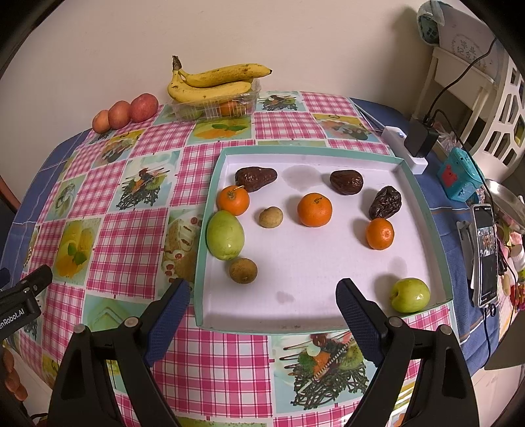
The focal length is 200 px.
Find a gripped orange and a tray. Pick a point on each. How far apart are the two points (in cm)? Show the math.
Gripped orange: pixel (234, 199), depth ≈ 22.1 cm
Tray: pixel (301, 263), depth ≈ 21.1 cm
Difference across the image ≈ 10.1 cm
Depth difference = 22.1 − 21.1 = 1.0 cm
Straight-line distance = √(difference across the image² + depth difference²) = √(10.1² + 1.0²) = 10.1 cm
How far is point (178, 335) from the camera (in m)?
0.17
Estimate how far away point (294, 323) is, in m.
0.18
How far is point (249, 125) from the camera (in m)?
0.34
